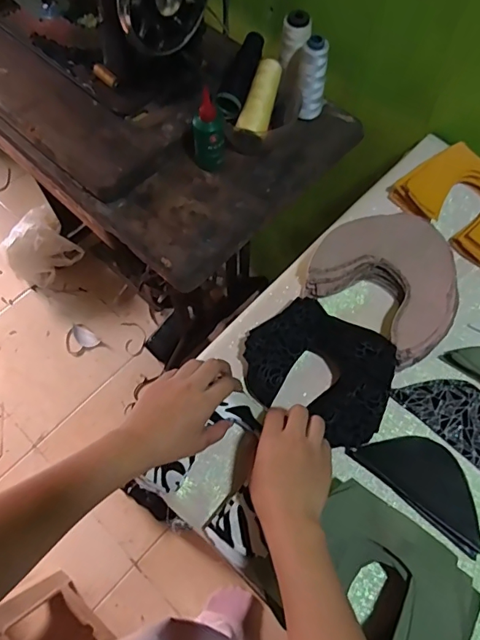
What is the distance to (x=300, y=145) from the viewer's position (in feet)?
2.15

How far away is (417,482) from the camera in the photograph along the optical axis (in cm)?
46.9

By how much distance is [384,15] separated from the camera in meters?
0.60

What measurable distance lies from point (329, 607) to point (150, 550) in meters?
0.88

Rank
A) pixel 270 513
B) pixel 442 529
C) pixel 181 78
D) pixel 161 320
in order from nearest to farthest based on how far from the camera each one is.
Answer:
pixel 270 513, pixel 442 529, pixel 181 78, pixel 161 320

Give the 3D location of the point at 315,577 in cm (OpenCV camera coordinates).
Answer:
(5.7, 19.4, 34.6)

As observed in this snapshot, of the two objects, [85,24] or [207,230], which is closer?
[207,230]

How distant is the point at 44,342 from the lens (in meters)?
1.31

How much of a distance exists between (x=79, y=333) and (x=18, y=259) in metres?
0.26

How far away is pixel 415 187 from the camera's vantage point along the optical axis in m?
0.60

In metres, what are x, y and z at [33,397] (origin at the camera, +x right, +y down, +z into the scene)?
(-0.565, 0.213, 1.255)

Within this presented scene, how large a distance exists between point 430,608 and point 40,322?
4.012 ft

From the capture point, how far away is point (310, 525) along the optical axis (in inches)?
14.85

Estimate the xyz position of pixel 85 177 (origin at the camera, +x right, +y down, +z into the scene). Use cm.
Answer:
(-21.0, -19.2, 62.1)

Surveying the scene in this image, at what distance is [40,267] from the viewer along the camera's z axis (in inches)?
52.14

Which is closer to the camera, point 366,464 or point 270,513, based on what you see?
point 270,513

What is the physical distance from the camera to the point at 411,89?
652 mm

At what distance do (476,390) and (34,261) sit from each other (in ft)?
3.90

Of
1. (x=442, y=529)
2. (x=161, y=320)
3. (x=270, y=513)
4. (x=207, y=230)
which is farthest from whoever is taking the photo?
(x=161, y=320)

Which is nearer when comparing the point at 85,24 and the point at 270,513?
the point at 270,513

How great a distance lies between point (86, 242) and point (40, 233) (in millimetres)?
147

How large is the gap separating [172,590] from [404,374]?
842 mm

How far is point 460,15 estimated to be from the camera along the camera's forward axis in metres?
0.54
